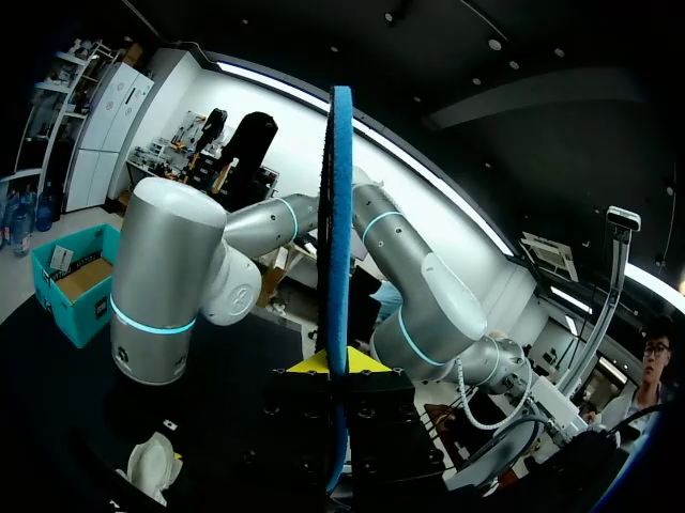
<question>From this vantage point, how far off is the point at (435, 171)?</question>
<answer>approx. 114.7in</answer>
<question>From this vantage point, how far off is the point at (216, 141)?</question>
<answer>approx. 97.8in</answer>
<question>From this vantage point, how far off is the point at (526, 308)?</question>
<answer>approx. 156.0in</answer>
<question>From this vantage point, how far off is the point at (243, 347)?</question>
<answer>approx. 27.8in</answer>
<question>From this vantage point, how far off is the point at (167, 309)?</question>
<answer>approx. 5.3in</answer>
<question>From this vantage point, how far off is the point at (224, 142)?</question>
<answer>approx. 100.9in</answer>
